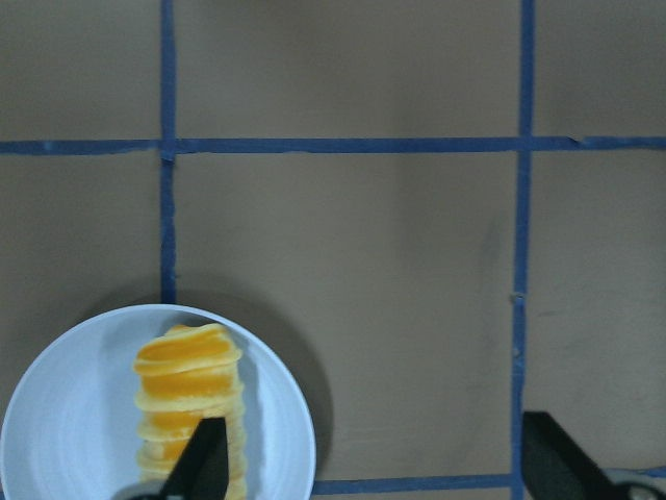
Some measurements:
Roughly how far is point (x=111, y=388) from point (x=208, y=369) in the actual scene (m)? 0.087 meters
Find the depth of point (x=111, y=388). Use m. 0.330 meters
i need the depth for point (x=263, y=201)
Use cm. 32.9 centimeters
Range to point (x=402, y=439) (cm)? 34.2 centimeters
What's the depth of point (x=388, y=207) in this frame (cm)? 33.3 centimeters
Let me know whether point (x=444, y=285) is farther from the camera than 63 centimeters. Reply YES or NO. NO
